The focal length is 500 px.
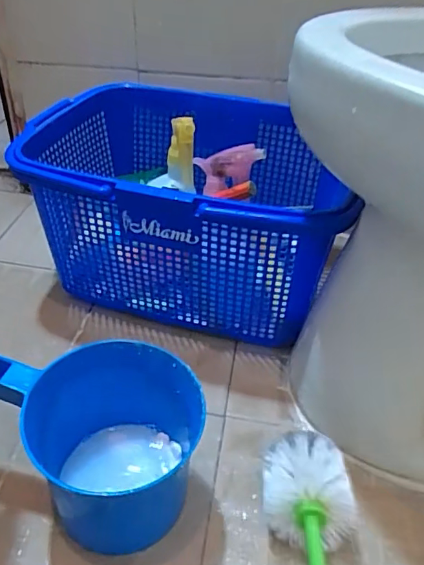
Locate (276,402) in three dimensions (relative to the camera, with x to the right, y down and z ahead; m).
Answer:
(0.071, 0.133, 0.563)

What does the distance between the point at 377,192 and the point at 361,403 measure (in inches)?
9.51

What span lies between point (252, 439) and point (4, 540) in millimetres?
249

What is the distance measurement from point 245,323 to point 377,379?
17.0cm

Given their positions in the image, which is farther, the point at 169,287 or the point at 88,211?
the point at 169,287

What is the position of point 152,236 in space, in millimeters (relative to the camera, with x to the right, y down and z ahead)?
(-65, -51, 536)

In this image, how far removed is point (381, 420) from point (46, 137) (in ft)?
1.67

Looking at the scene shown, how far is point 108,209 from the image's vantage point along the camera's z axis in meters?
0.53

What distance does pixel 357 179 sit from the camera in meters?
0.35

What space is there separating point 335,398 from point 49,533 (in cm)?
29.8

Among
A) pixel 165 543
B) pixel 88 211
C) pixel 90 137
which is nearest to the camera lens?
pixel 165 543

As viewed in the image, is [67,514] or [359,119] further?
[67,514]

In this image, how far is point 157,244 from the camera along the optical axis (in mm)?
545

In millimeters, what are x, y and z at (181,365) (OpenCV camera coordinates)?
(-27, 71, 434)

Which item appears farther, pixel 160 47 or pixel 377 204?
pixel 160 47

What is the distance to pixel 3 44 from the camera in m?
0.76

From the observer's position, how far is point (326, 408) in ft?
1.72

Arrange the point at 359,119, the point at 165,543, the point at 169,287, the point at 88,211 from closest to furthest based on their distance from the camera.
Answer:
1. the point at 359,119
2. the point at 165,543
3. the point at 88,211
4. the point at 169,287

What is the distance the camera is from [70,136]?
665mm

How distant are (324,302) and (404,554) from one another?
0.758 feet

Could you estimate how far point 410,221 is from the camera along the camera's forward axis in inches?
13.28

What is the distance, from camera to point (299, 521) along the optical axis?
0.41 meters

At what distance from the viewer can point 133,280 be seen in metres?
0.60
